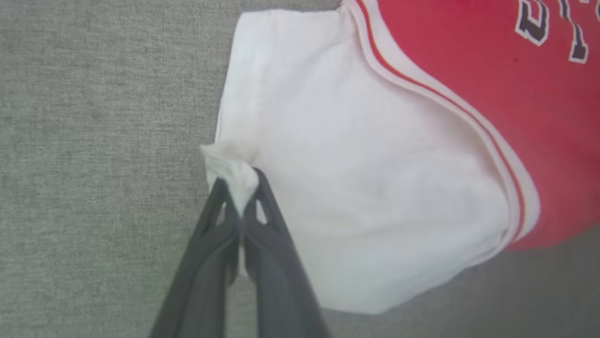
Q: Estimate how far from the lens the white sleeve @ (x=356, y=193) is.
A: 14.6cm
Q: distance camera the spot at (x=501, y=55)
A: 18.6cm
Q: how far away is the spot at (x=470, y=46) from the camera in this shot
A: 18.2cm
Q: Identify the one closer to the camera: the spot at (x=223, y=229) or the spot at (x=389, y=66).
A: The spot at (x=223, y=229)
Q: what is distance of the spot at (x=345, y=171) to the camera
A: 14.8cm
